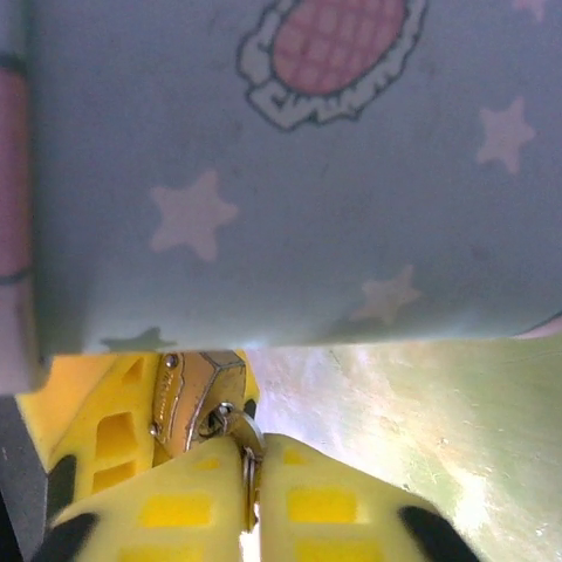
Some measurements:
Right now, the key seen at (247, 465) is 1.5cm from the gripper tips.
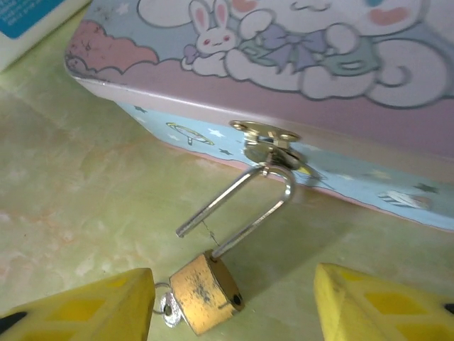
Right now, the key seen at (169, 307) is 6.6cm from the gripper tips.
